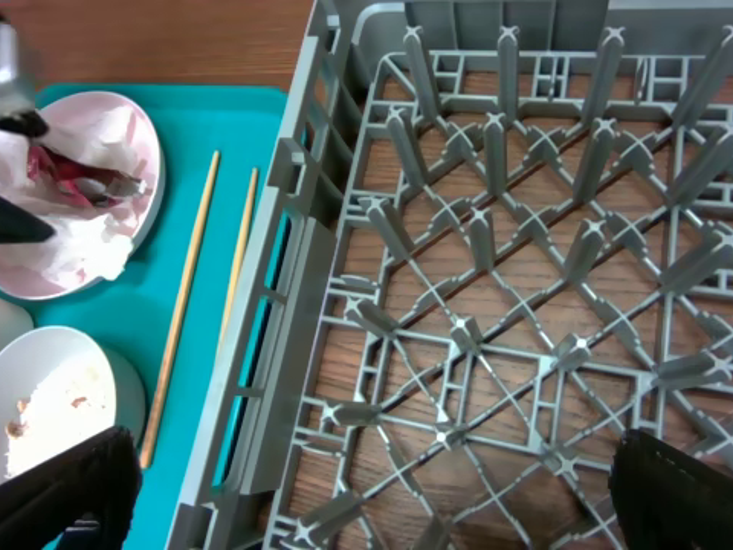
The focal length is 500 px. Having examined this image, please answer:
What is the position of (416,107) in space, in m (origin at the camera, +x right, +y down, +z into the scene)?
(0.035, -0.117, 0.346)

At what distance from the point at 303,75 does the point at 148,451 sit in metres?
0.267

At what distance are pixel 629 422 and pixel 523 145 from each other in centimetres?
18.6

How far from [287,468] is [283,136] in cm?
19.8

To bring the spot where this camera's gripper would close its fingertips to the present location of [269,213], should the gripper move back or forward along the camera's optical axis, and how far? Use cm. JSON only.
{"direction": "forward", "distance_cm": 16.6}

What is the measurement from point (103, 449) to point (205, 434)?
0.156 m

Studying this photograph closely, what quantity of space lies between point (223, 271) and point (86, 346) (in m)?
0.111

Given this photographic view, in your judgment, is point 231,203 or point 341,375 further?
point 231,203

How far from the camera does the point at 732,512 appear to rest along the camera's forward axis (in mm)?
64

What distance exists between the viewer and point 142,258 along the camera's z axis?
0.394 metres

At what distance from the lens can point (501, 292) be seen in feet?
1.016

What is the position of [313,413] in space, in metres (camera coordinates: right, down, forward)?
(-0.034, 0.089, 0.320)

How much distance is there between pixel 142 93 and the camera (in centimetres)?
43.4

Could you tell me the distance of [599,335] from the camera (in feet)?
0.895

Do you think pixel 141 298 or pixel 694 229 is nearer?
pixel 694 229

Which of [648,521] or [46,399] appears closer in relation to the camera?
[648,521]

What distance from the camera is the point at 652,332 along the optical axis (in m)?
0.282

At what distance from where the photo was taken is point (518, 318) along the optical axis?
301 mm

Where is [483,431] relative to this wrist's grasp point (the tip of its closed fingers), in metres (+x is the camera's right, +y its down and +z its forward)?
(0.067, 0.057, 0.194)

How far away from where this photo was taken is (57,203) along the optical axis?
1.295 ft

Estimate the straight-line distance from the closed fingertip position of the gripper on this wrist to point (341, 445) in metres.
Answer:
0.222

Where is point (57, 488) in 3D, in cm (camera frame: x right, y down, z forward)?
(-4.5, 3.1, 7.3)

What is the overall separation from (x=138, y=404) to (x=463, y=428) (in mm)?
217

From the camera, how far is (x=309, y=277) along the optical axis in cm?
30.5

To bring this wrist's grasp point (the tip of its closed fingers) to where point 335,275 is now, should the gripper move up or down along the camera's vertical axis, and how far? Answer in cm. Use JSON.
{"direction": "up", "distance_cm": 3.4}

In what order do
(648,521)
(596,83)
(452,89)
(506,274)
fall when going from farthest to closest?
(452,89)
(506,274)
(596,83)
(648,521)

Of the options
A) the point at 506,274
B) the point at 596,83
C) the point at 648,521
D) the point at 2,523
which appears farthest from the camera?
the point at 506,274
